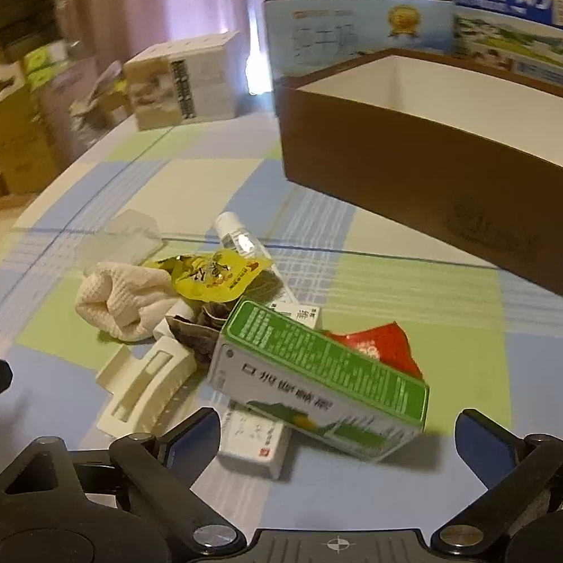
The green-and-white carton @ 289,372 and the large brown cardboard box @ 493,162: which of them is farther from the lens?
My answer is the large brown cardboard box.
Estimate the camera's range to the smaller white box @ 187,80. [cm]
I'd say 56.7 cm.
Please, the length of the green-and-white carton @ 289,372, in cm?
11.0 cm, roughly.
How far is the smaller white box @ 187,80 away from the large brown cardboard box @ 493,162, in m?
Estimated: 0.514 m.
